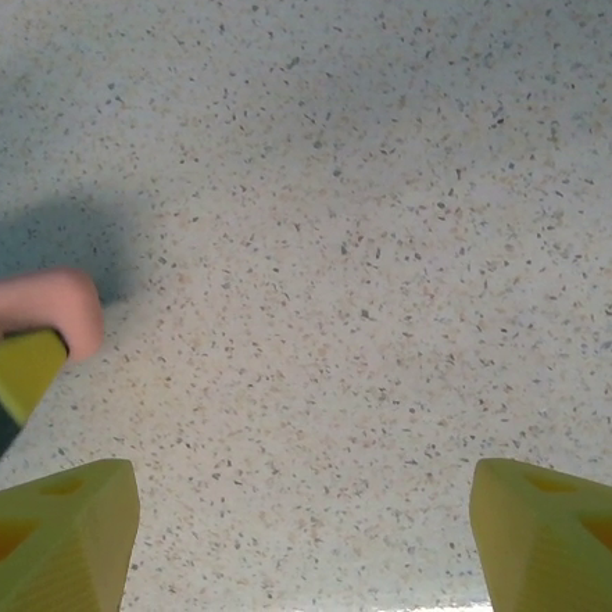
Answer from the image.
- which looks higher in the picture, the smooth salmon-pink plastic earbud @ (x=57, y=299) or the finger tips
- The smooth salmon-pink plastic earbud @ (x=57, y=299).
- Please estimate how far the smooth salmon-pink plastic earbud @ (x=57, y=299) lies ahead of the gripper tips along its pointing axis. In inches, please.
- 5.5 inches.
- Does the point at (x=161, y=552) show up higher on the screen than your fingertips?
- No.
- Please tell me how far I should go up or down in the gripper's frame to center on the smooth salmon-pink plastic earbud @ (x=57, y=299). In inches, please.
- 1.5 inches down.
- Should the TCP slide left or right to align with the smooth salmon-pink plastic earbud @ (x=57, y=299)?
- Left.
